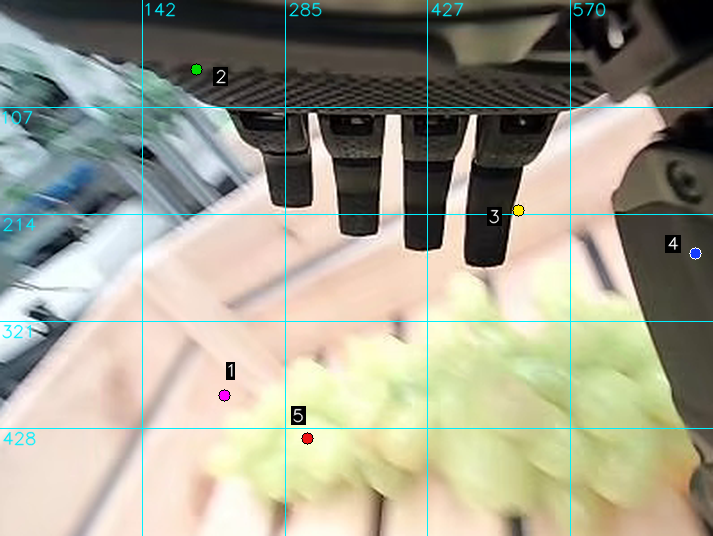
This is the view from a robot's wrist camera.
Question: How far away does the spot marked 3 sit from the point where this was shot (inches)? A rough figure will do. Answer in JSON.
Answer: {"estimate_in": 13}

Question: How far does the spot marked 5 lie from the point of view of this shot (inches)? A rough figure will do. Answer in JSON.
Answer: {"estimate_in": 11}

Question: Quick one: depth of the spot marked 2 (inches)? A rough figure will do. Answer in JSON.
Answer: {"estimate_in": 3}

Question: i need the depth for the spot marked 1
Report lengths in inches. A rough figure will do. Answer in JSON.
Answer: {"estimate_in": 15}

